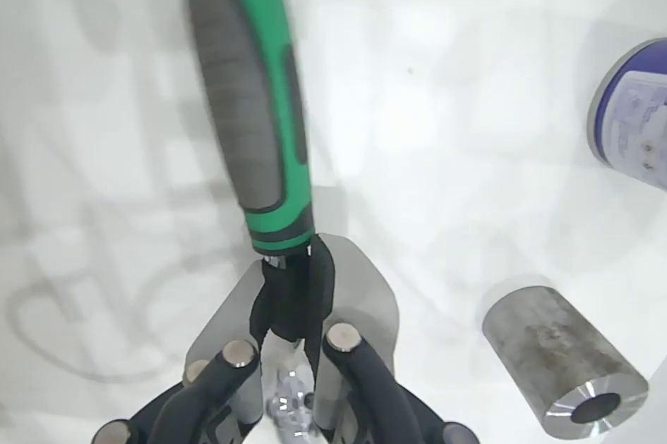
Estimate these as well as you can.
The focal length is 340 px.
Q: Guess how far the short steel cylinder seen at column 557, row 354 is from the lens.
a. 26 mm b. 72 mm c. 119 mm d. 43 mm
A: c
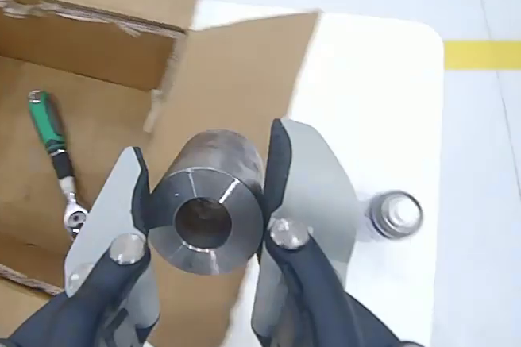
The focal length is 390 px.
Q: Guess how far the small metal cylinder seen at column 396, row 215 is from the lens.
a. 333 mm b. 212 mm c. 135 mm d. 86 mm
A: a
